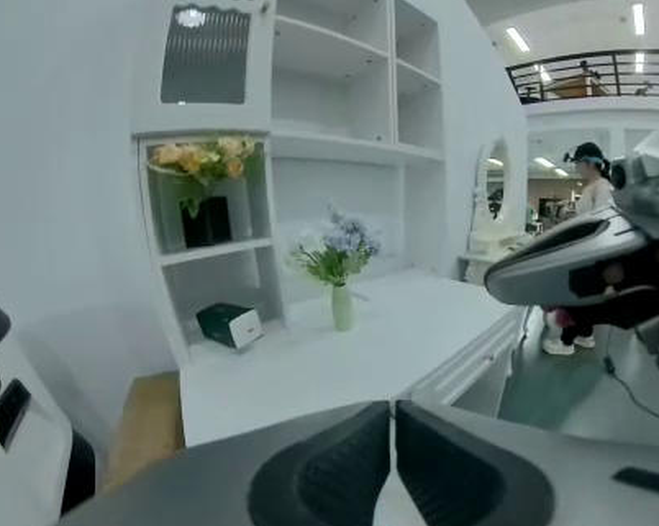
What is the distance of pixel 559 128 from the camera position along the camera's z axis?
8.365 feet

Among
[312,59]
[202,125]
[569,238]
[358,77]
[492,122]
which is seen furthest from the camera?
[492,122]

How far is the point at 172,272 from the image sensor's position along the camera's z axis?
0.706 meters

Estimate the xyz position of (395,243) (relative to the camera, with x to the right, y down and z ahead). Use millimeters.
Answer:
(312, -96, 1139)

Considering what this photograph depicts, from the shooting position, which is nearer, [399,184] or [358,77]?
[358,77]

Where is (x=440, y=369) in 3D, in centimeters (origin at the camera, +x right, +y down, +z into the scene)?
(22.4, 22.6, 45.0)

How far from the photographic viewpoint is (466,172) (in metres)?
1.315

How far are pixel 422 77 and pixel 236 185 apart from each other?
76.3 cm

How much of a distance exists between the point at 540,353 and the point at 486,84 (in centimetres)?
203.8

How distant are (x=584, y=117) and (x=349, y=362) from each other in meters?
4.742

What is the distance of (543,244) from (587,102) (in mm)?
4678

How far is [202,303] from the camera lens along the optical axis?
29.94 inches

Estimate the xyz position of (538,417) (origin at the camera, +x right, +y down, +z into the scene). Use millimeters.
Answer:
(1051, 822, 848)

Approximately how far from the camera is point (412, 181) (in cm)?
104.5

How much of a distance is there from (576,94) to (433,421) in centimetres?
525.5

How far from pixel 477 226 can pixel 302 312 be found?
1318mm

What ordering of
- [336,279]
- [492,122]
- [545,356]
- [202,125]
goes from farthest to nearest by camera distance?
[492,122]
[545,356]
[336,279]
[202,125]

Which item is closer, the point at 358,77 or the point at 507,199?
the point at 358,77

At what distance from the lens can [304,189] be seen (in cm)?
87.8

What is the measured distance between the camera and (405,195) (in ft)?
3.597

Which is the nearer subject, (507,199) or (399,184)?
(399,184)

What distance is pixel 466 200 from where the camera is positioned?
4.488ft

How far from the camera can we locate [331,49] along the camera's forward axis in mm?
643
